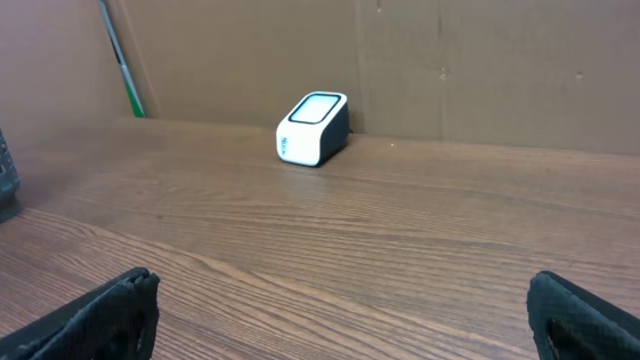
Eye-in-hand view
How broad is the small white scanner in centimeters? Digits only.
12.3
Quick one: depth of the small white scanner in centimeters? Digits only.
58.3
